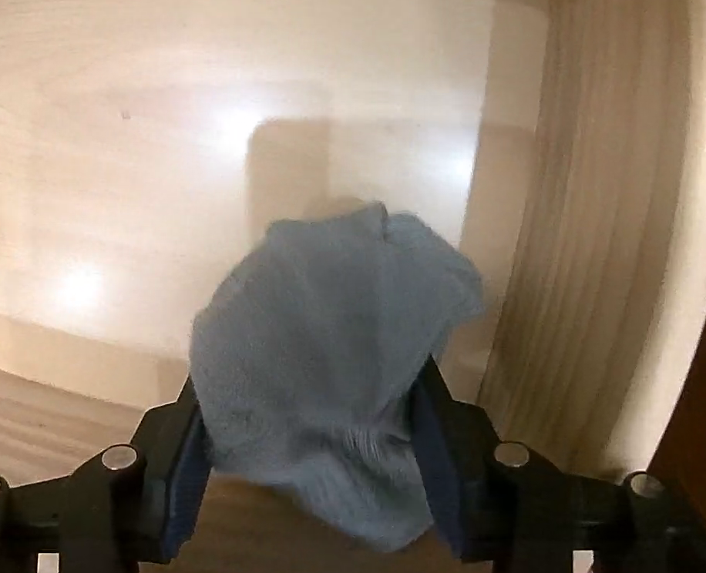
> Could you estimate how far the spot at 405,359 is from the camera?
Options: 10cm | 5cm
10cm
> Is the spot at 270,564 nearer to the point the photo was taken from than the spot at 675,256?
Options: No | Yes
No
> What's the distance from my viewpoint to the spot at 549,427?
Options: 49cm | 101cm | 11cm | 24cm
11cm
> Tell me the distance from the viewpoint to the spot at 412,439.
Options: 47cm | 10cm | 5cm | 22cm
10cm
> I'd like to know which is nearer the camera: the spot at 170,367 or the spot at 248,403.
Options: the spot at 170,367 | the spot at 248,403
the spot at 248,403
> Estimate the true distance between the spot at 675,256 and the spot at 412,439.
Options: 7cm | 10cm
7cm
